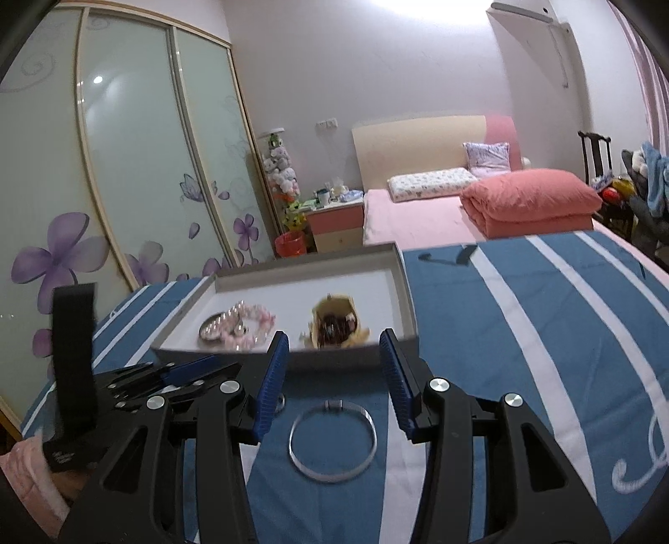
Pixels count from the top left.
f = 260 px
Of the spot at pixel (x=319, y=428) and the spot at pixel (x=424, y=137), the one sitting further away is the spot at pixel (x=424, y=137).
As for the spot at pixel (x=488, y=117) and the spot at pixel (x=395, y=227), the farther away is the spot at pixel (x=488, y=117).
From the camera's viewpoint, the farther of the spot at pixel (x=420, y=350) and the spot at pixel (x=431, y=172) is the spot at pixel (x=431, y=172).
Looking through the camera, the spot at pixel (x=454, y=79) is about 1.55 metres away.
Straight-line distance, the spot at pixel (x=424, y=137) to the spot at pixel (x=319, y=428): 2.16 metres.
